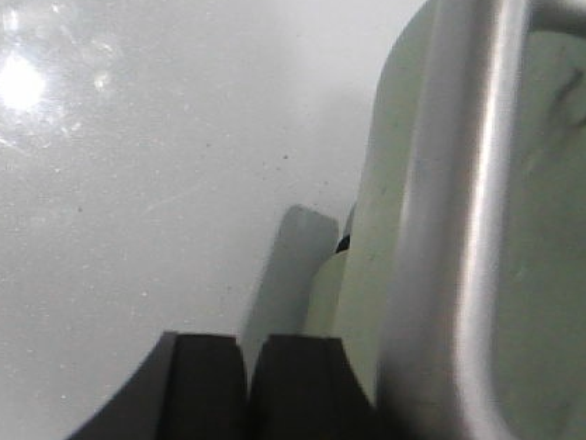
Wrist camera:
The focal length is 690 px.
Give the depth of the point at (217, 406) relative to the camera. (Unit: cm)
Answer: 9.4 cm.
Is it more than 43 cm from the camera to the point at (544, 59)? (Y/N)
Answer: N.
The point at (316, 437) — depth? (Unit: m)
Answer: 0.088 m.
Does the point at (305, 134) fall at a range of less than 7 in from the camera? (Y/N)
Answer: N.
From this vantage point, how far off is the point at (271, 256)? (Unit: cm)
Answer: 35.1 cm.
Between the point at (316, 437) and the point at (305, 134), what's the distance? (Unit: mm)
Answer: 306 mm.
